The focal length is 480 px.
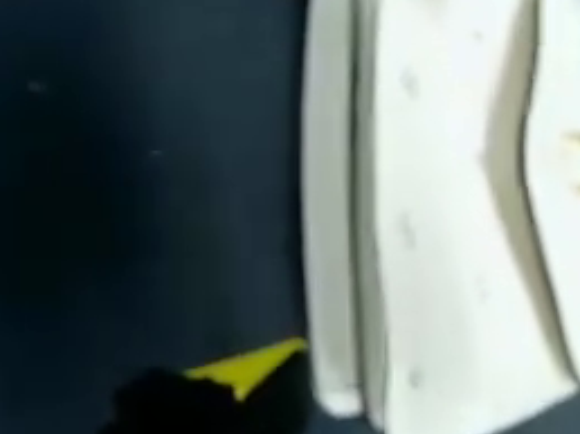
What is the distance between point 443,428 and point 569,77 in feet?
0.485

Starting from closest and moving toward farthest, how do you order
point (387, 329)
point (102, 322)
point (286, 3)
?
point (387, 329)
point (102, 322)
point (286, 3)

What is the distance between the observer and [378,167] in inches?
5.53

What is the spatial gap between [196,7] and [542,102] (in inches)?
5.65

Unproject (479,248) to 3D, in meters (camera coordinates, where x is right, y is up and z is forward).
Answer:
(0.063, -0.011, 0.151)

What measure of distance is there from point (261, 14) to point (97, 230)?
0.106 m

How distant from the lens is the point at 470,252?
150 mm

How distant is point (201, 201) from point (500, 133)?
0.113 meters

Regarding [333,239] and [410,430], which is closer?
[410,430]

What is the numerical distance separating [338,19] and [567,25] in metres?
0.101

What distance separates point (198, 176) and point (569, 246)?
0.145m

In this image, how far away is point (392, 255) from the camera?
0.462 feet

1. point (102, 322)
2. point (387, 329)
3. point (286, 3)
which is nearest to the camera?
point (387, 329)

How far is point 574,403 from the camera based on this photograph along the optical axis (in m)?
0.234

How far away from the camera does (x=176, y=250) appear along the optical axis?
17.7cm

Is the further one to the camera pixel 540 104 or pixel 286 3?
pixel 286 3

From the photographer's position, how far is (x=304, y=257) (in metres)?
0.191

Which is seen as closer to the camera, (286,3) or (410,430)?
(410,430)

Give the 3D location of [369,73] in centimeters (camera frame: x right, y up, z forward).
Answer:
(2.4, 4.5, 14.5)

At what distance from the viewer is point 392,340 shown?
0.139m

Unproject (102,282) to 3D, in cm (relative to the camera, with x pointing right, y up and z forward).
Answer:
(-7.1, -2.4, 16.8)

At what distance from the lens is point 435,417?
14.2cm

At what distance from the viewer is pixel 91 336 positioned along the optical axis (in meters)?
0.165
